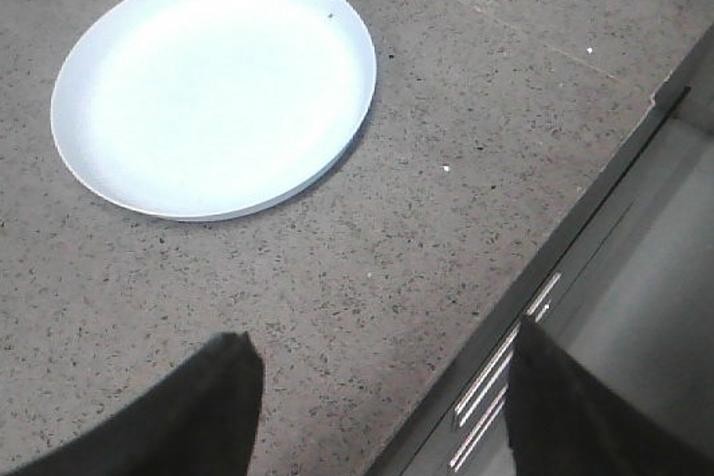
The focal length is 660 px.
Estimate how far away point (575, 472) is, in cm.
9.2
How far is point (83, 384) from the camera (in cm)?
31.1
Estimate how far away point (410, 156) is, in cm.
36.1
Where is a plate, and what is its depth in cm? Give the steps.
Position in the image: (216, 91)
Endpoints: (53, 93), (372, 93)
Size in the image = 372 - 53 = 319 px
True size ~ 18.3 cm
Distance from the camera = focal length * true size / size in the image = 660 * 18.3 / 319 = 37.9 cm
